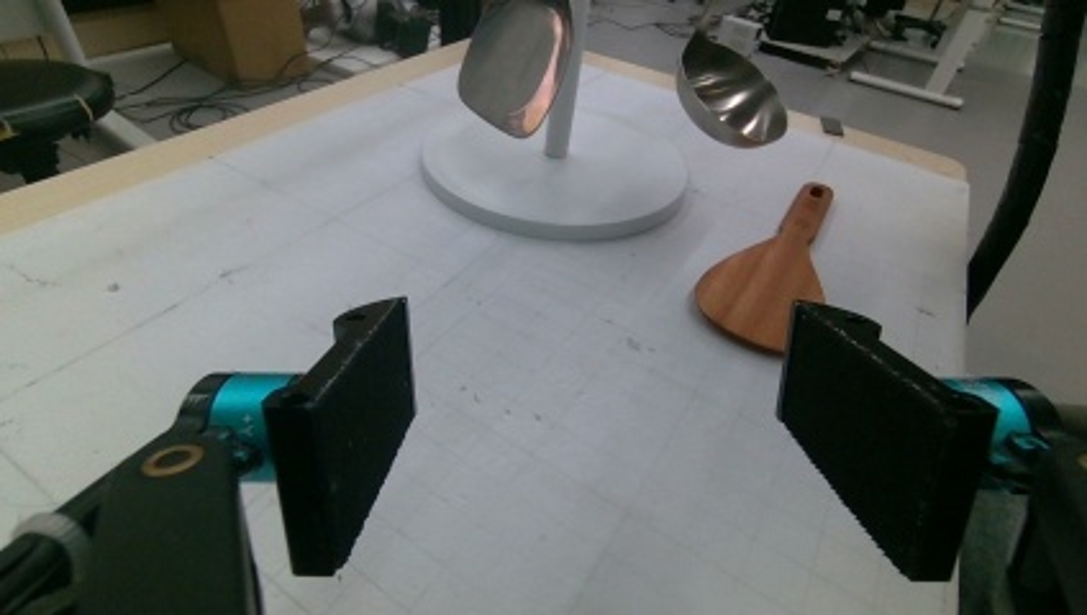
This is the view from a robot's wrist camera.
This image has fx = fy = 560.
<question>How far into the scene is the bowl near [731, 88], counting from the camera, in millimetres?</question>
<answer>Roughly 292 millimetres.</answer>
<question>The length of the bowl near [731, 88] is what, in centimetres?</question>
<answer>6.9 centimetres end to end.</answer>
